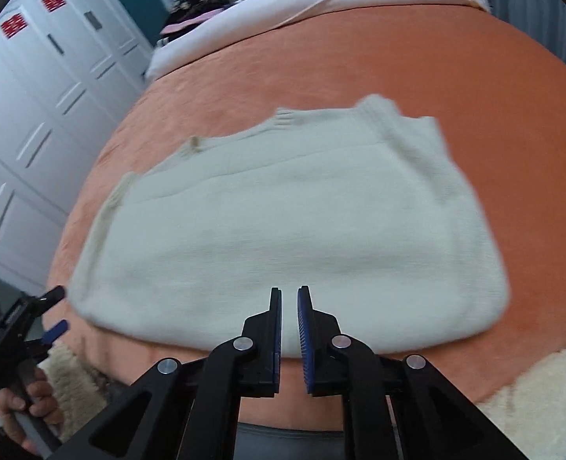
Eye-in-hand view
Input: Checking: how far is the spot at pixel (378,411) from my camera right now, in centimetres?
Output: Estimated at 4.7 centimetres.
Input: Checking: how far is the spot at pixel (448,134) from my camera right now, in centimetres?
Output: Estimated at 22.3 centimetres.
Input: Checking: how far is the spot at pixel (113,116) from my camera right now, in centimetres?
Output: Estimated at 121.3 centimetres.
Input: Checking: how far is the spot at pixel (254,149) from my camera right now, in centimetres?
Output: Estimated at 29.3 centimetres.
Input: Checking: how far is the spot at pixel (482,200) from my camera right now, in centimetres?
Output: Estimated at 17.5 centimetres.
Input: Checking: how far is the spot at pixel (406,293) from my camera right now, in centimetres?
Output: Estimated at 15.4 centimetres.
